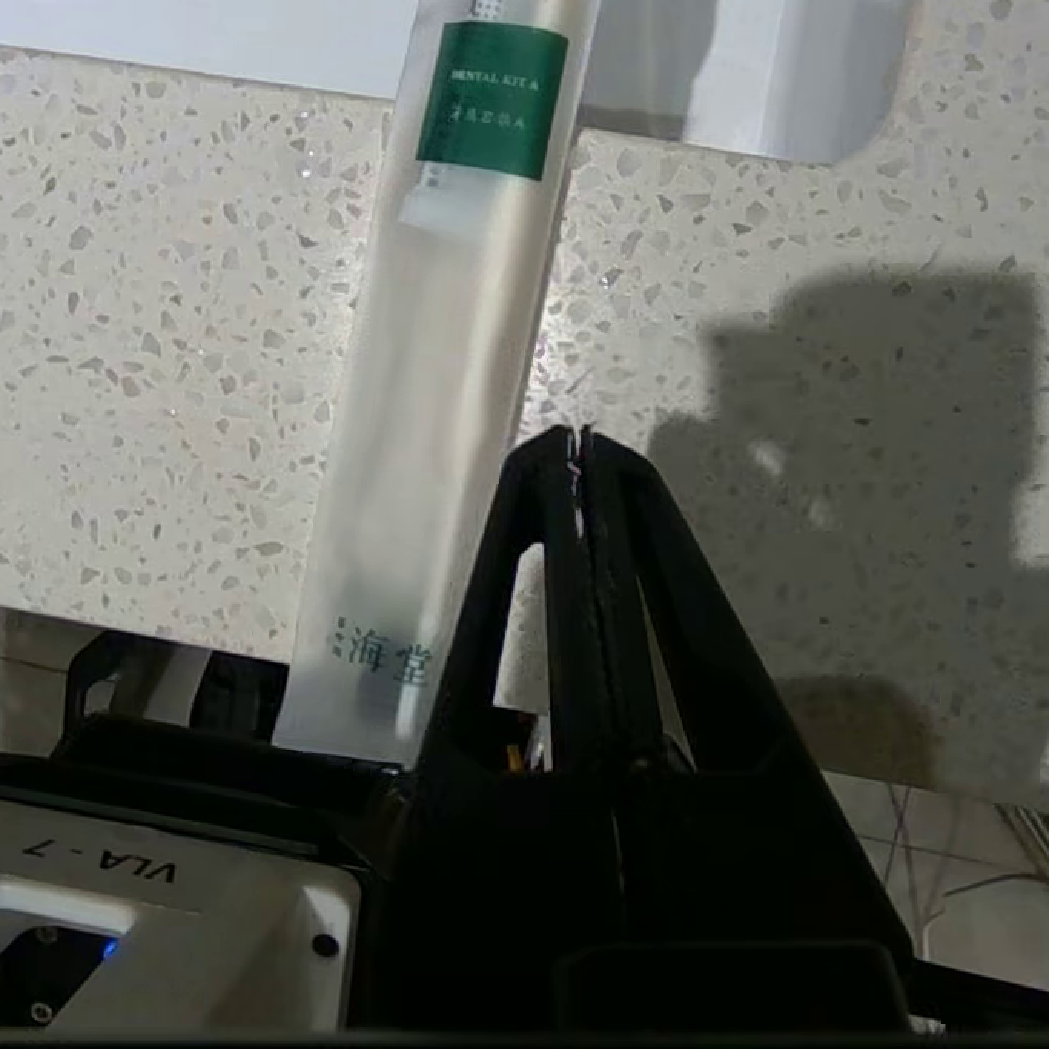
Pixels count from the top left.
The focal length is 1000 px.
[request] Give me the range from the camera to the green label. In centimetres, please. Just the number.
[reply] 20
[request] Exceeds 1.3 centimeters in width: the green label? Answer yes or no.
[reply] Yes
